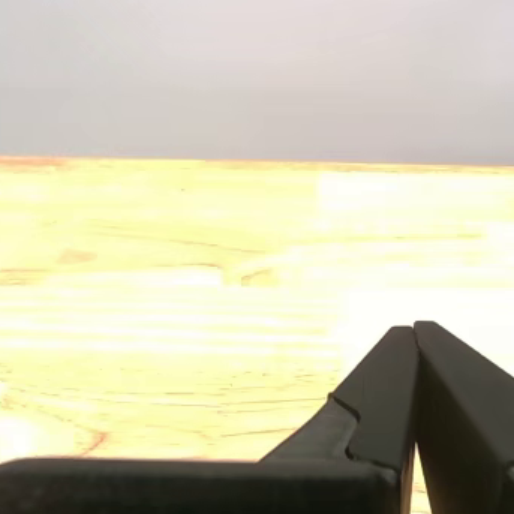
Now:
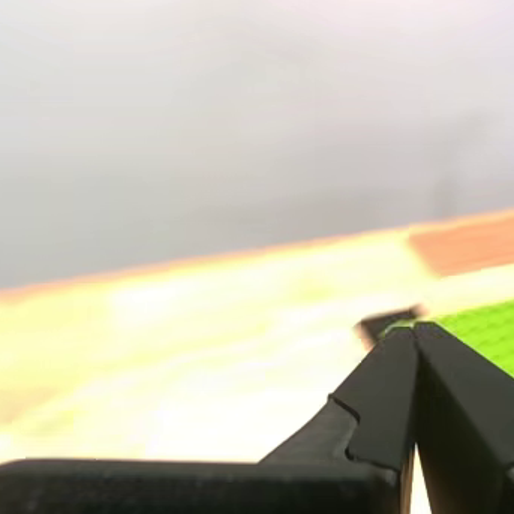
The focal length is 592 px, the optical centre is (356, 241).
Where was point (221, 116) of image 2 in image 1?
[432, 54]
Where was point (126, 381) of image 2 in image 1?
[328, 256]
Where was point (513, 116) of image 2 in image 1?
out of view
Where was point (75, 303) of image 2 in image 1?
[285, 182]
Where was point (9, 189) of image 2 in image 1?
[226, 101]
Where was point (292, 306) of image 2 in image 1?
[505, 222]
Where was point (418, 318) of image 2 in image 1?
out of view
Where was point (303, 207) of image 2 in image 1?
[498, 164]
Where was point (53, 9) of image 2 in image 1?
out of view
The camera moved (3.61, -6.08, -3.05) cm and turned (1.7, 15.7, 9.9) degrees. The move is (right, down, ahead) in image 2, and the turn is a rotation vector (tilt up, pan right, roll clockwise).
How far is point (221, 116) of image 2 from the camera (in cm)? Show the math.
In image 1: (432, 54)
Lens distortion: small
Corrected for the turn = (432, 54) rotated by (-1.7, -15.7, -9.9) degrees = (238, 75)
Disparity in y = 75 − 116 = -41 px
Pixels from centre = 75 − 241 = -166 px
Depth = (focal length × move down − pixels from centre × move ahead) / disparity = (592 × (-6.08) − (-166) × (-3.05)) / (-41) = (-3599.36 − 506.3) / (-41) = -4105.66 / (-41) = 100.1 cm
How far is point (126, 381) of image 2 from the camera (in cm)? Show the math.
In image 1: (328, 256)
Lens distortion: small
Corrected for the turn = (328, 256) rotated by (-1.7, -15.7, -9.9) degrees = (164, 294)
Disparity in y = 294 − 381 = -87 px
Pixels from centre = 294 − 241 = 53 px
Depth = (focal length × move down − pixels from centre × move ahead) / disparity = (592 × (-6.08) − 53 × (-3.05)) / (-87) = (-3599.36 − (-161.65)) / (-87) = -3437.71 / (-87) = 39.5 cm
